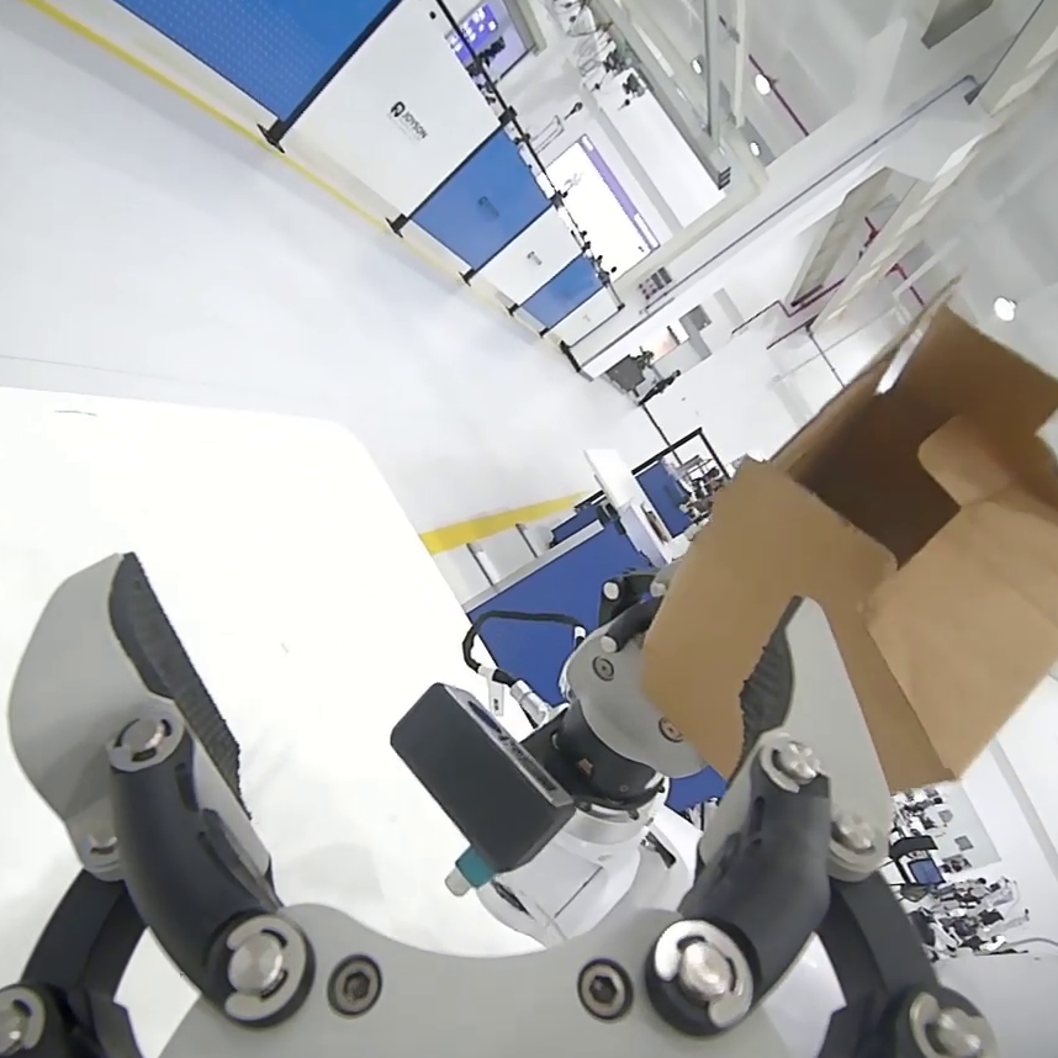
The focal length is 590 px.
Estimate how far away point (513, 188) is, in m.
4.17
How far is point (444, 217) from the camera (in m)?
4.14
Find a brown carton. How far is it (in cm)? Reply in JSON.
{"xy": [920, 508], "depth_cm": 16.4}
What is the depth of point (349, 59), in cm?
284.5
